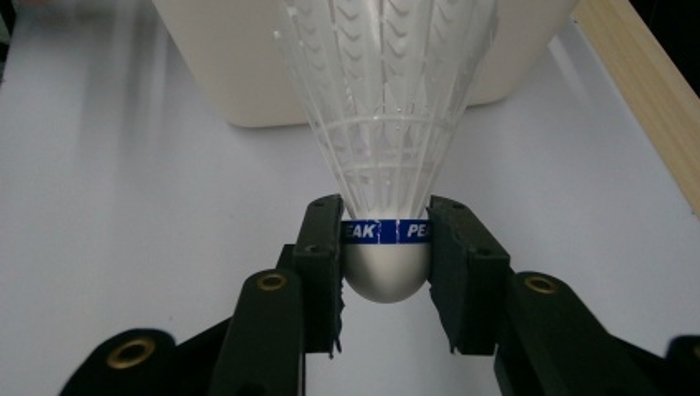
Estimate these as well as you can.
(1) Which of the white plastic shuttlecock at 385,124 and pixel 567,129 is at the front, depth-wise?
Solution: white plastic shuttlecock at 385,124
(2) Along the viewing direction, how far away is pixel 395,235 in mm?
Solution: 81
(3) Roughly how far is pixel 529,261 from the white plastic shuttlecock at 385,124 in the actual scene in mm?
Solution: 218
(4) what's the real distance pixel 395,235 to pixel 557,198
(Unit: mm)
Solution: 239
(5) Give me the depth of pixel 557,198. (Unit: mm)
Solution: 269
(6) Compared with pixel 529,261, is pixel 253,325 farther from the camera? Yes or no?
Solution: No.
(7) Is it more than 180 millimetres from the camera to pixel 66,84? Yes or no?
Solution: Yes.
(8) Can you tell how far pixel 616,225 is from the camera in mm?
Solution: 263
